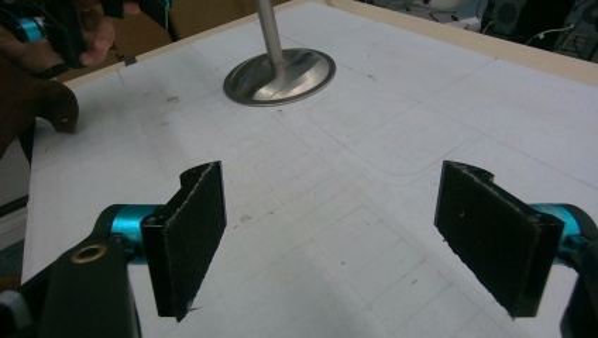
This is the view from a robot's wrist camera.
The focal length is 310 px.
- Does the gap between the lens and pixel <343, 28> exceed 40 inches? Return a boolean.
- false
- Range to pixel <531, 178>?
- 22.8 centimetres
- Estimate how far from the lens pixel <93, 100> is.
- 43.5 centimetres
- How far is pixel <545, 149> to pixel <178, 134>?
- 34.6 centimetres
